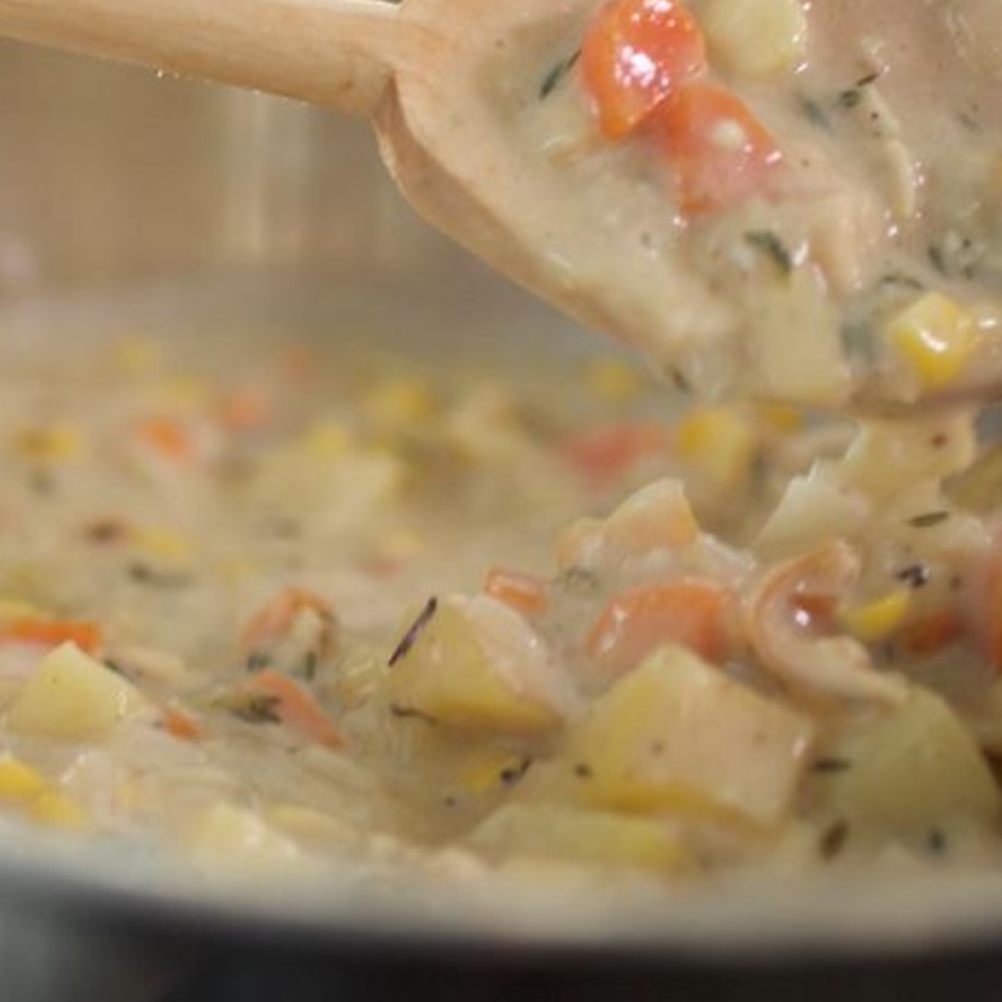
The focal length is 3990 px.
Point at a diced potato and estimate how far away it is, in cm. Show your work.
Pixel: (689, 743)
Opposite edges: (572, 729), (804, 759)
Span in the image = √((804 − 572)² + (759 − 729)²) = 234 px
Physical span ≈ 2.4 cm
Distance from the camera = focal length × physical span ÷ span in the image = 3990 × 2.4 ÷ 234 = 40.9 cm
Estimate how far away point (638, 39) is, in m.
0.438
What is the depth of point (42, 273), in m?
0.588
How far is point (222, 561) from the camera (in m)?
0.525
